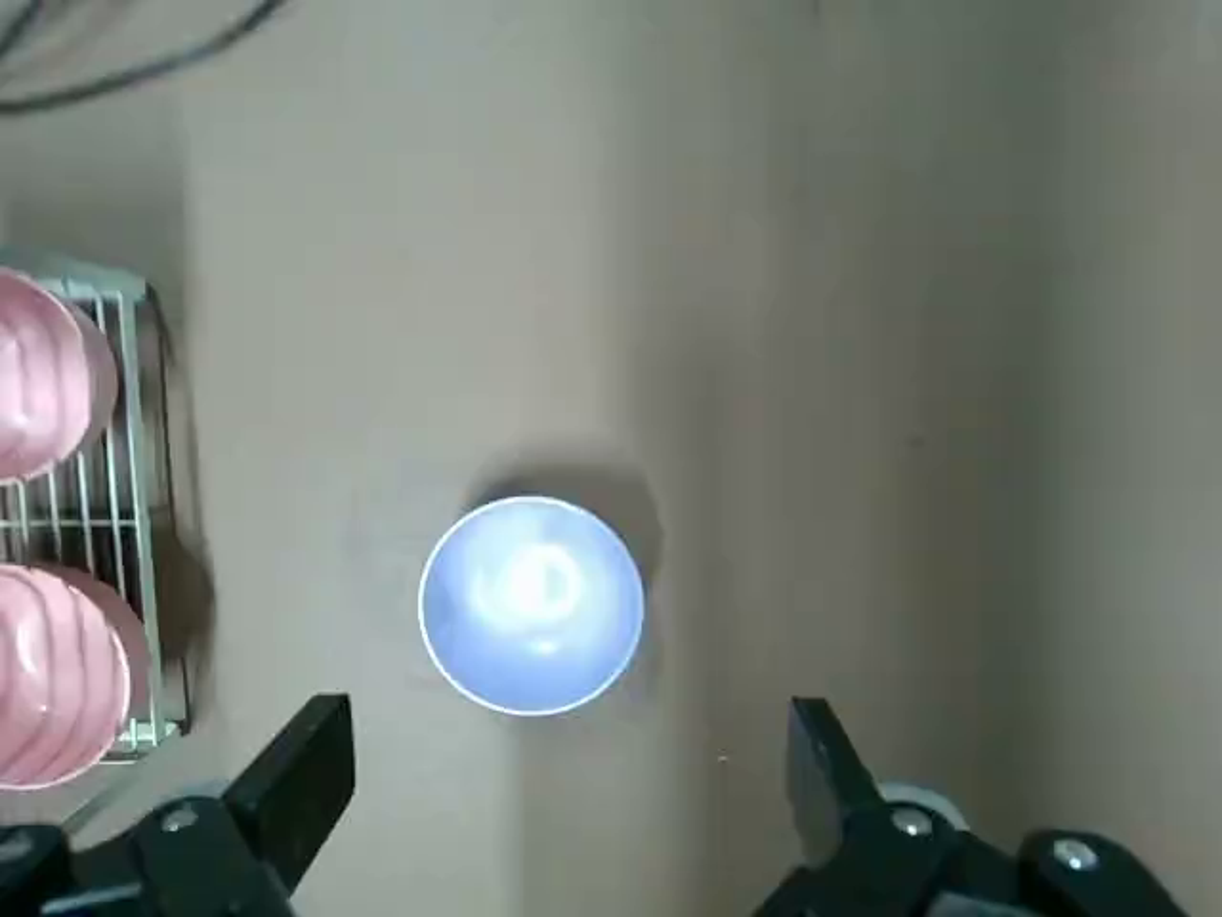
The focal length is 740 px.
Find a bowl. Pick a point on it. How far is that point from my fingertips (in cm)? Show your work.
Where the fingertips would meet: pixel (575, 709), depth ~ 15.6 cm
Bowl: pixel (531, 591), depth ~ 49.8 cm
Ahead = object depth - fingertip depth = 49.8 - 15.6 = 34.2 cm
Right of the fingertips ~ -4.7 cm
Down from the fingertips ~ 3.1 cm
Total distance = sqrt(ahead**2 + right**2 + down**2) = sqrt(34.2**2 + (-4.7)**2 + 3.1**2) = 34.7 cm
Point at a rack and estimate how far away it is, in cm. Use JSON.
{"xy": [86, 514], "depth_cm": 48.6}
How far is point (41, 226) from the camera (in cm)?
48.1
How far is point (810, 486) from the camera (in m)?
0.50
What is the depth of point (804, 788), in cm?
12.4
